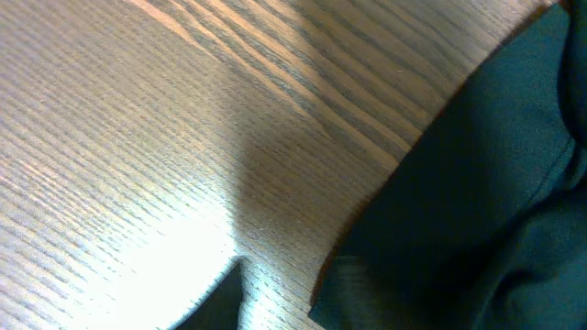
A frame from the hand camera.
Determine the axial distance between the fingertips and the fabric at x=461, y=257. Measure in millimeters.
49
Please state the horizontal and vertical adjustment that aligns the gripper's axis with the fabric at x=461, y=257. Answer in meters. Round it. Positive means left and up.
[-0.09, -0.04]
